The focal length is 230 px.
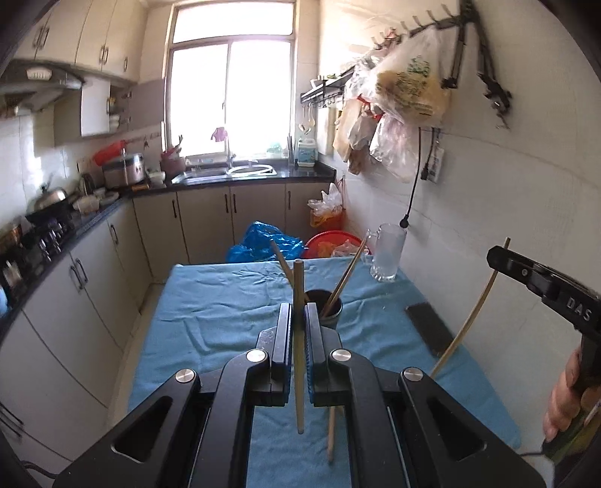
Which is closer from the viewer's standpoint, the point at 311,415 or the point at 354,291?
the point at 311,415

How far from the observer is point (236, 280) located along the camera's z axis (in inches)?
23.95

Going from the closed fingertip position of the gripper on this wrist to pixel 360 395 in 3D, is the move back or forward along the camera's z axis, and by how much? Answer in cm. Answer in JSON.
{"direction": "back", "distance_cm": 7.6}

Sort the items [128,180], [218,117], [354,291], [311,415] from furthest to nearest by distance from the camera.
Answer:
[218,117] → [128,180] → [354,291] → [311,415]

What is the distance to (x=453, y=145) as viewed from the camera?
1.723ft

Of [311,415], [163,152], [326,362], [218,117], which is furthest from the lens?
[218,117]

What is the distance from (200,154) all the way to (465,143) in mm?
1973

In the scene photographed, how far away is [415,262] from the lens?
79.3 centimetres

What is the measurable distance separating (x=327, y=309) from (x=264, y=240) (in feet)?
2.159

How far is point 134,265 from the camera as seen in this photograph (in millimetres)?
1301

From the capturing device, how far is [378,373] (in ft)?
0.224

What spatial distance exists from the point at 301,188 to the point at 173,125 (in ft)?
4.379

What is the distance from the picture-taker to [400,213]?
0.860m

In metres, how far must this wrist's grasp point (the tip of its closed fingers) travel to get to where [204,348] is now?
0.369

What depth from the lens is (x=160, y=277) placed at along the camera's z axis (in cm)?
161.4

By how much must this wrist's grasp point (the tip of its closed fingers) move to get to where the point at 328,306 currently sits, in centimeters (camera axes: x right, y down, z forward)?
(5.4, 6.9, 28.5)

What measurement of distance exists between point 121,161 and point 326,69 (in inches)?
63.68

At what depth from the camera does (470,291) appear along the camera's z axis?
52.6 cm

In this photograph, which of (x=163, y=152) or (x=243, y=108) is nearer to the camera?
(x=163, y=152)

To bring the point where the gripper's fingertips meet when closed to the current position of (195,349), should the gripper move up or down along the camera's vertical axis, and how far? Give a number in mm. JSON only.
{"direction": "down", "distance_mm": 164}

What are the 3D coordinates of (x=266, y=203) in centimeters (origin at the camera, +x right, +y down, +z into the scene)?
(-21.6, -31.3, 151.5)

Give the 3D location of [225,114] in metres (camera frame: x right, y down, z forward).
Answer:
(-0.636, -1.179, 1.684)

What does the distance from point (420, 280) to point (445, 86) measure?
2.192ft

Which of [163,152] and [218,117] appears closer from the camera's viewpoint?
[163,152]

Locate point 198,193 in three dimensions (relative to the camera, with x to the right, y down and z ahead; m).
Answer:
(-0.658, -0.370, 1.378)

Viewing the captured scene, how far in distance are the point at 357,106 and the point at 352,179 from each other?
1.446 feet

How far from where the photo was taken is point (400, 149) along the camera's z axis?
2.313 ft
